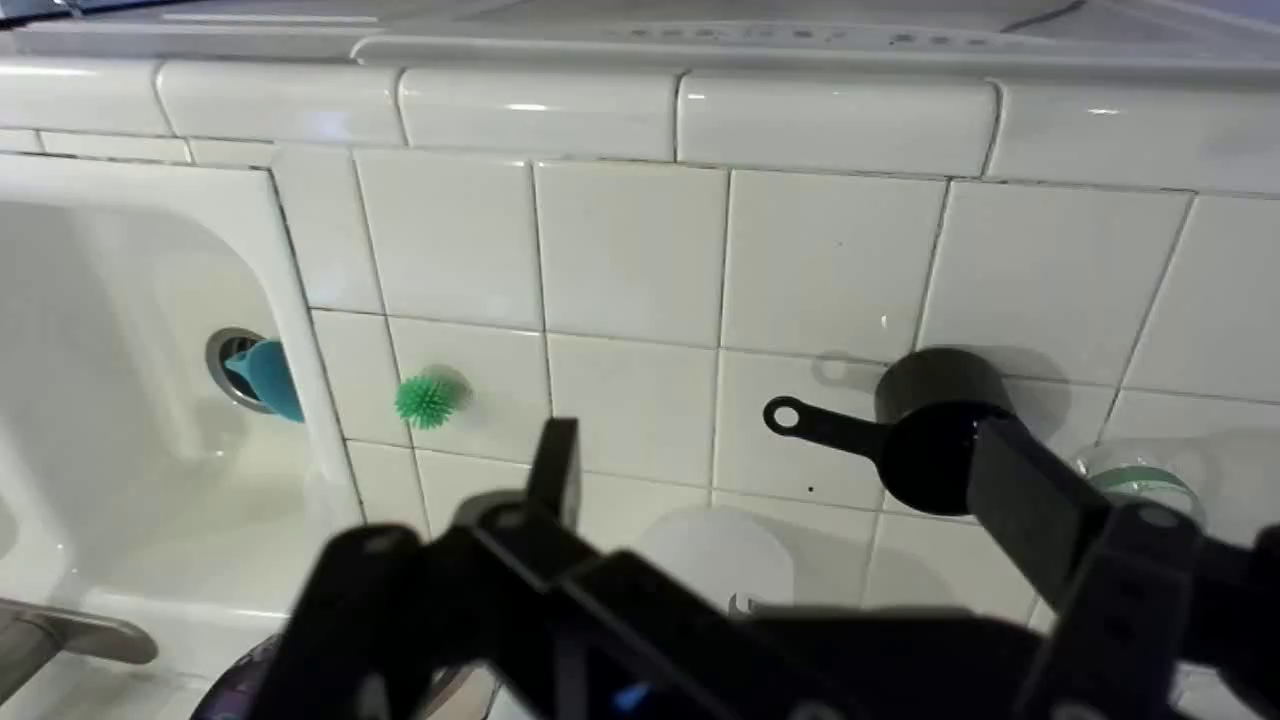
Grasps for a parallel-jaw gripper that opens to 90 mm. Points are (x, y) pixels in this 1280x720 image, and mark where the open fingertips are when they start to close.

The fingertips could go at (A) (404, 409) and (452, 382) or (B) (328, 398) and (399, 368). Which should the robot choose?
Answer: A

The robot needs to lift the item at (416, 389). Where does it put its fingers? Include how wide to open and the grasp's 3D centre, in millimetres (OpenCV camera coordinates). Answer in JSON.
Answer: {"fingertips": [[389, 409], [461, 374]], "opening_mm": 73, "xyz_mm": [-154, 22, 516]}

